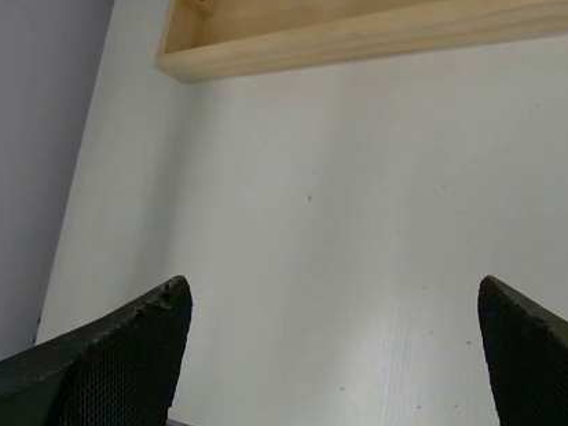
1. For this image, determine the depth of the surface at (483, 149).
The surface at (483, 149) sits about 44 centimetres away.
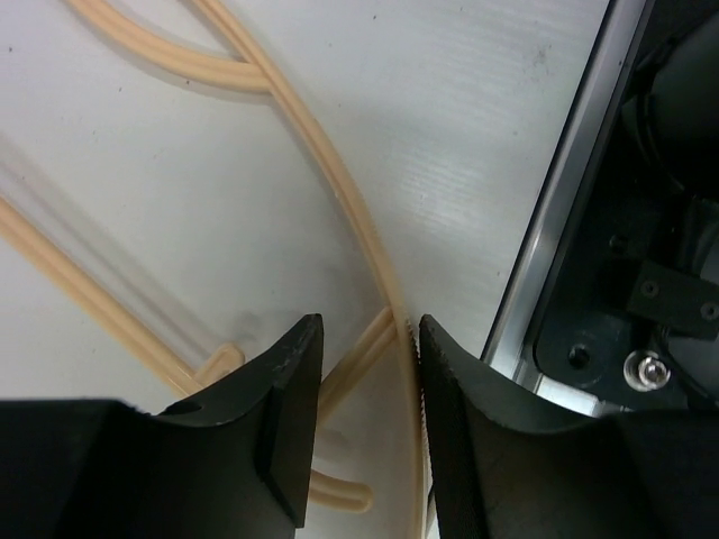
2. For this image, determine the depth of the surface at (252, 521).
The surface at (252, 521) sits about 7 centimetres away.
